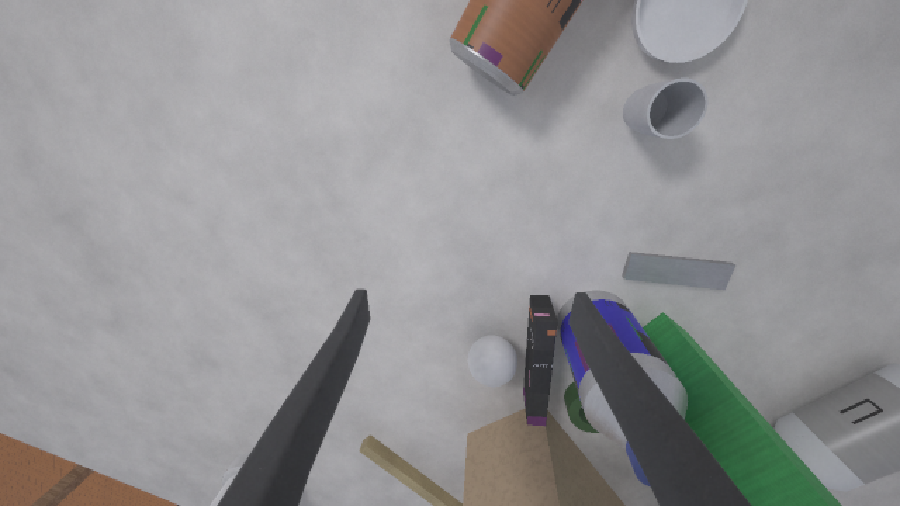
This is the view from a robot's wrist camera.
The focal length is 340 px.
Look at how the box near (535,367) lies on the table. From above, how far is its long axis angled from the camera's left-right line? 88 deg
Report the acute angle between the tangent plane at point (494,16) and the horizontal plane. 19 deg
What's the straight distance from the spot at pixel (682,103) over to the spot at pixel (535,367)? 20.8 centimetres
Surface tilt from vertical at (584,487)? 0 deg
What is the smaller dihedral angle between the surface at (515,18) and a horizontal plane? 3 deg
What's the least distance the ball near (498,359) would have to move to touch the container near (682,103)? 18.4 centimetres
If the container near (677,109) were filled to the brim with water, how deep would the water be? 3.9 centimetres
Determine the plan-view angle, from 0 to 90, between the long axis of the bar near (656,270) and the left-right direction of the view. 4 deg
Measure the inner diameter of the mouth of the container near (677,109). 2.8 centimetres
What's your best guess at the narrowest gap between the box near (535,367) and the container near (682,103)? 13.7 centimetres
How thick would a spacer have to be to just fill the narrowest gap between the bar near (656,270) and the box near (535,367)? 5.9 centimetres
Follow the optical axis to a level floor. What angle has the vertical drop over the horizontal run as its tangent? 66 deg
